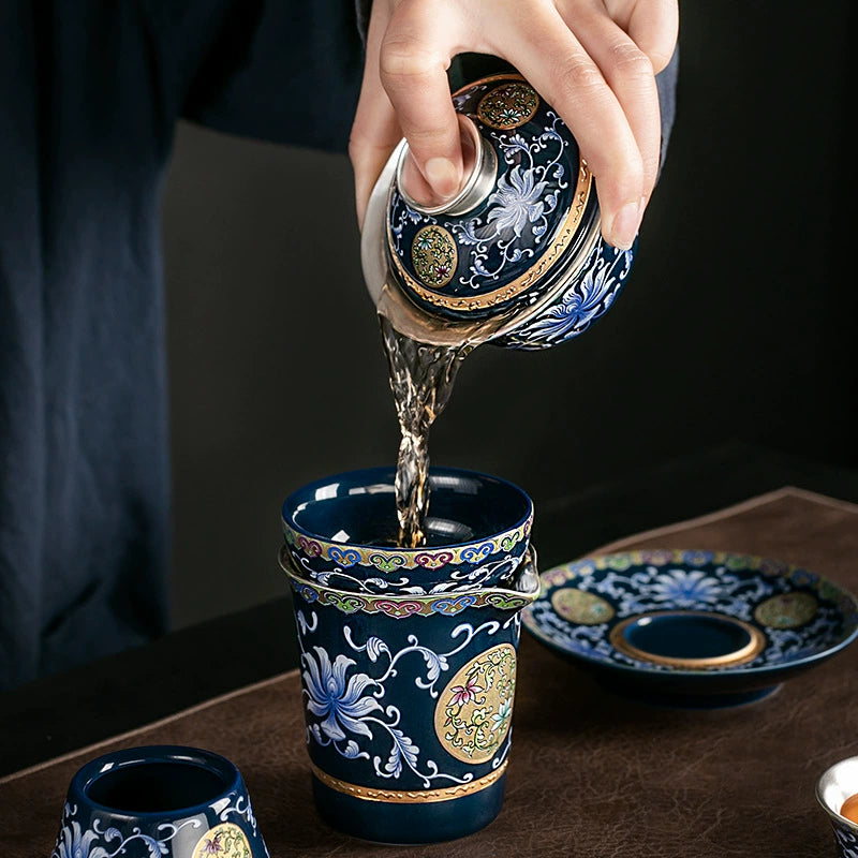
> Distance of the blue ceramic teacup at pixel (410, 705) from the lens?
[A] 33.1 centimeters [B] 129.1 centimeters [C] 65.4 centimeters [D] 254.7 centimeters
C
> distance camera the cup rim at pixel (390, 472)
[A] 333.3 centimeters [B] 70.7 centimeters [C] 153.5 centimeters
B
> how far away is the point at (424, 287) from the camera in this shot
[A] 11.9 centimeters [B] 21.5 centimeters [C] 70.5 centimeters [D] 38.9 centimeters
C
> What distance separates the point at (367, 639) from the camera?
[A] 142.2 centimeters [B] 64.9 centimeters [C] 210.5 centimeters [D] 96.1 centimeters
B
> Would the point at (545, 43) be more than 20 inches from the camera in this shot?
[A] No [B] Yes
B
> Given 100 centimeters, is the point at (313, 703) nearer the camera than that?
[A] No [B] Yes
B
